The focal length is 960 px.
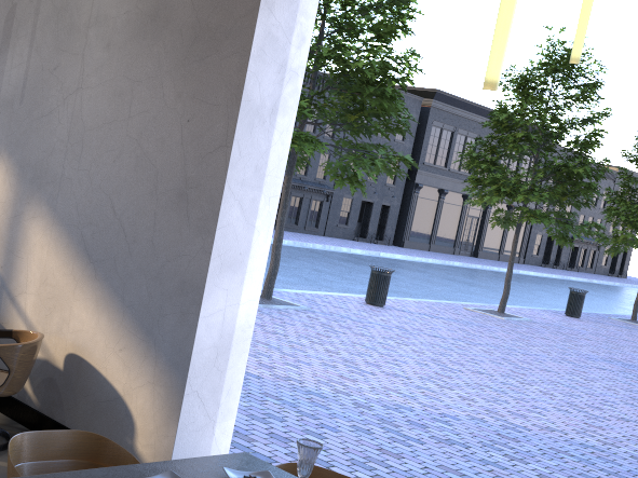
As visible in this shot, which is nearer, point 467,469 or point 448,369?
point 467,469

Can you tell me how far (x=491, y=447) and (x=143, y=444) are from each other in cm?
451

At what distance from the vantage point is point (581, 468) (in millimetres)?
9302

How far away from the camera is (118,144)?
20.6 feet

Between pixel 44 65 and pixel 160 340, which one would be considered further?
pixel 44 65

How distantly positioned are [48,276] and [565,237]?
17.2 m

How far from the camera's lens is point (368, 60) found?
614 inches

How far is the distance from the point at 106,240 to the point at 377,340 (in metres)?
9.01

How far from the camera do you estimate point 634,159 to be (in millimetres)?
28637

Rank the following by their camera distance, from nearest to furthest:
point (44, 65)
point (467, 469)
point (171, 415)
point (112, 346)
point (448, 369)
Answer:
point (171, 415), point (112, 346), point (44, 65), point (467, 469), point (448, 369)

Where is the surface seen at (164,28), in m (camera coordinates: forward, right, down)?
(6.09, -0.99, -1.35)

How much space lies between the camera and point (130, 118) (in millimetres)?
6229

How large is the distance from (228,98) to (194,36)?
1.76 ft

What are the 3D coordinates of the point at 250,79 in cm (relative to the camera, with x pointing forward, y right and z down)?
(563, -40, -94)

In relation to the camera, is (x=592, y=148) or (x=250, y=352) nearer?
(x=250, y=352)

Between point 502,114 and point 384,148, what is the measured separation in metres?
5.42

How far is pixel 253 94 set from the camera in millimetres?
5664

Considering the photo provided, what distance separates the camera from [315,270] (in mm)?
26517

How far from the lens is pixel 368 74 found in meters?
14.7

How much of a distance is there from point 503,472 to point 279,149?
413 cm

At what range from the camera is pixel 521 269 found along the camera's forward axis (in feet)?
168

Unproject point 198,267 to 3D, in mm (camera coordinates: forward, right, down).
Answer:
(5710, -726, 168)

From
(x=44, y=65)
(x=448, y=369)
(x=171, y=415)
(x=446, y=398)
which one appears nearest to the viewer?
(x=171, y=415)
